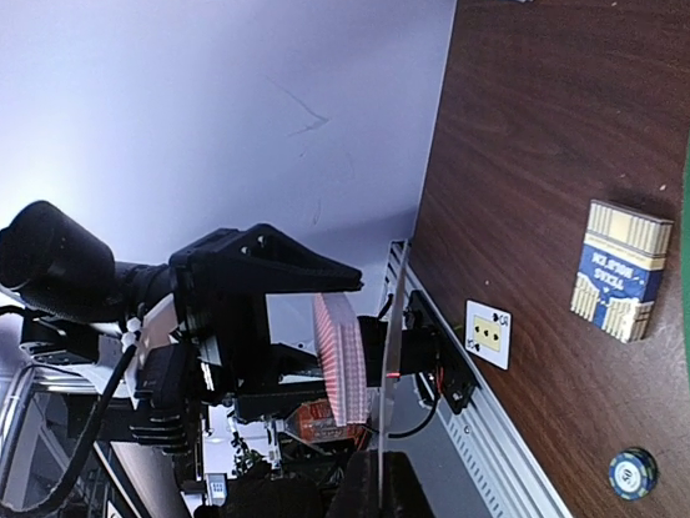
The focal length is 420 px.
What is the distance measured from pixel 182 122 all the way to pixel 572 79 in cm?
49.1

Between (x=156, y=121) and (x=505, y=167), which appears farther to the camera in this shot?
(x=156, y=121)

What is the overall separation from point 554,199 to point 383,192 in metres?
0.359

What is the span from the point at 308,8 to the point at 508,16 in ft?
0.862

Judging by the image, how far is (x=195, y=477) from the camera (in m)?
3.377

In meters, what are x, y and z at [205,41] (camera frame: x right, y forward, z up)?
(-0.189, 0.490, 0.284)

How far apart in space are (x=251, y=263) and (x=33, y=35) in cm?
52.6

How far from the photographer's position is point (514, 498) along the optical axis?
0.389 meters

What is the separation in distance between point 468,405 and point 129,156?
580 millimetres

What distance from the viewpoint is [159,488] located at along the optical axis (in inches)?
155.14

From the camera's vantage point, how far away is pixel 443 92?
52.9cm

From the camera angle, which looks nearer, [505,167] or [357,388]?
[357,388]

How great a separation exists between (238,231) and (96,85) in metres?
0.427

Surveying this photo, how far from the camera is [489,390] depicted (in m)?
0.455

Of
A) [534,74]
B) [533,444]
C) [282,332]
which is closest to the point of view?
[534,74]

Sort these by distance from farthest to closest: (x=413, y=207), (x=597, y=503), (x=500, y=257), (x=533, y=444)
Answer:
(x=413, y=207) → (x=500, y=257) → (x=533, y=444) → (x=597, y=503)

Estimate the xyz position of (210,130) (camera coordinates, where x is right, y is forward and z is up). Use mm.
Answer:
(-193, 564, 181)

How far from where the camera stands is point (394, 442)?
745mm

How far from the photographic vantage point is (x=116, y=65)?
1.568 feet

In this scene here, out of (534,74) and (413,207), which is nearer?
(534,74)

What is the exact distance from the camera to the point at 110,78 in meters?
0.485

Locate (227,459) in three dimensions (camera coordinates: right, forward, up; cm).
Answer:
(-110.1, 352.4, -185.0)

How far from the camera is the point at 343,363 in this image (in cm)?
19.5
